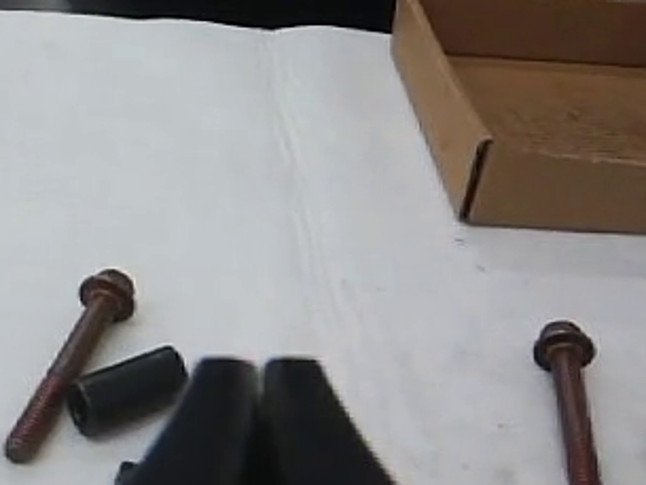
sleeve in view ... yes
the cardboard box at 627,193 distance to camera (mm) ... 431
distance from the bolt at 62,367 to the spot at pixel 636,335 (mm) ... 207
viewer distance to the spot at pixel 263,308 (mm) ... 376
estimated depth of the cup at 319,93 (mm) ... no cup in view
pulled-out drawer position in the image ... not found
